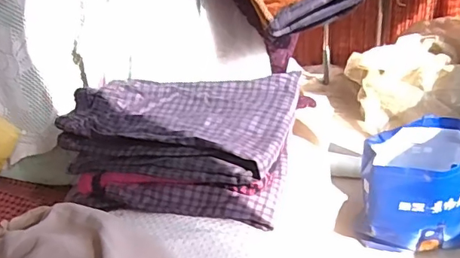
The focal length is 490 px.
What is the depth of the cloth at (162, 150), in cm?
69.4
